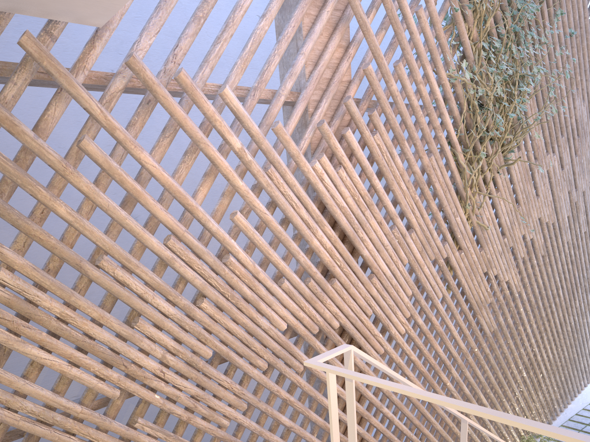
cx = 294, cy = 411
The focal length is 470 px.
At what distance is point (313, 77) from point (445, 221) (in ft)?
3.51

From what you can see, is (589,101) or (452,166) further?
(589,101)

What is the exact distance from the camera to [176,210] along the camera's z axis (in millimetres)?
2887

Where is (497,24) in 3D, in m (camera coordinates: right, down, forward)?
(0.95, -1.82, 2.22)

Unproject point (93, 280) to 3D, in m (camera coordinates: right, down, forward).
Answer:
(-0.49, -0.32, 1.16)

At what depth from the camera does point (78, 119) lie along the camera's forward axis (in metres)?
2.44

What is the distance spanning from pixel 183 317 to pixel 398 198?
115 centimetres

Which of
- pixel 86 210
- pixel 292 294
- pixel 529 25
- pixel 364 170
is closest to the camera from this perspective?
pixel 86 210

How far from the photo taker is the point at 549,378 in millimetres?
4167

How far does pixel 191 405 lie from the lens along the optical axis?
4.72 feet

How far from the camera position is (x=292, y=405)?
1.78 meters

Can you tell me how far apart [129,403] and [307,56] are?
2149mm

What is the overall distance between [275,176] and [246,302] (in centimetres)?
40

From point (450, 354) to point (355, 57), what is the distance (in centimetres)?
237

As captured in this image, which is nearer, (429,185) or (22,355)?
(429,185)

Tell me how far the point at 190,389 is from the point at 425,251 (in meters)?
1.39

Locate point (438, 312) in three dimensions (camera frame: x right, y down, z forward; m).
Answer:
(0.74, -0.51, 2.46)

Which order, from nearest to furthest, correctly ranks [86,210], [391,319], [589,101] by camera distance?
[86,210]
[391,319]
[589,101]

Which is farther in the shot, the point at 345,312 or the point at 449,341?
the point at 449,341

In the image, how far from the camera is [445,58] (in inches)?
78.8

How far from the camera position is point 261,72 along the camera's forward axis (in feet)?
4.73

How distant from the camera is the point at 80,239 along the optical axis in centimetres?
259

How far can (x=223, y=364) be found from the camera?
340 centimetres
